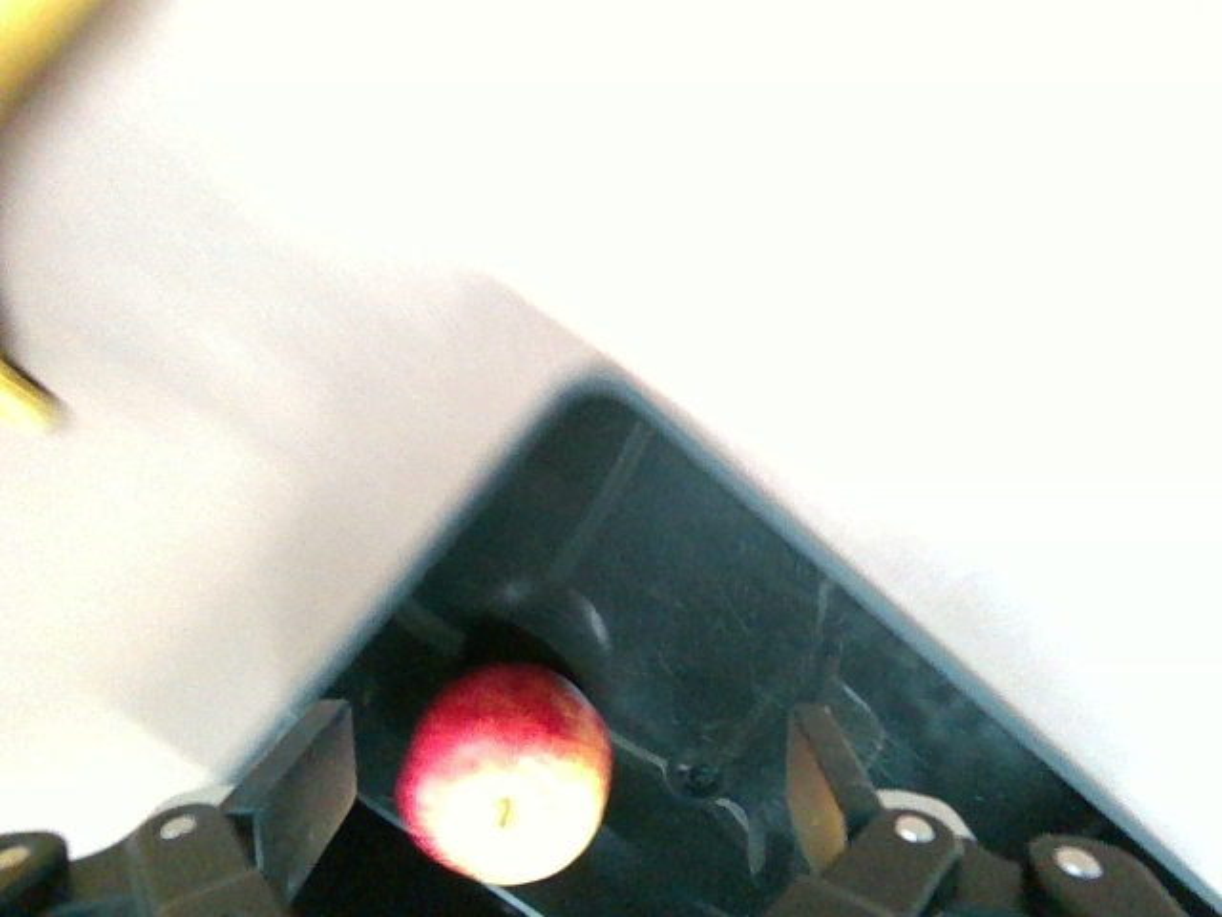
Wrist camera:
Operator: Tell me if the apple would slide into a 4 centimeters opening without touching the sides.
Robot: no
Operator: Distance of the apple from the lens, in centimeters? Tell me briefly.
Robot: The range from the camera to the apple is 24.6 centimeters.
